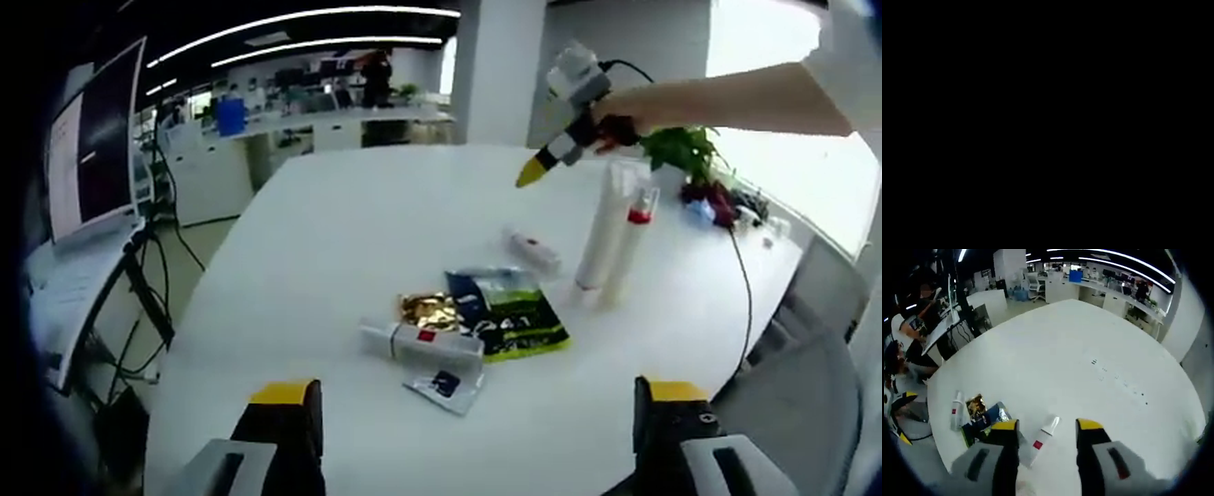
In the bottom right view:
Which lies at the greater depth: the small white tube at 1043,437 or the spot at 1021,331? the spot at 1021,331
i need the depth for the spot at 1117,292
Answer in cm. about 158 cm
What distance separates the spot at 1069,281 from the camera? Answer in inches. about 71 in
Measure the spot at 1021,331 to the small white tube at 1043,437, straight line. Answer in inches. about 16 in
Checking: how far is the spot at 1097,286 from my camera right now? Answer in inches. about 67 in
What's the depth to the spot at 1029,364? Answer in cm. about 32 cm
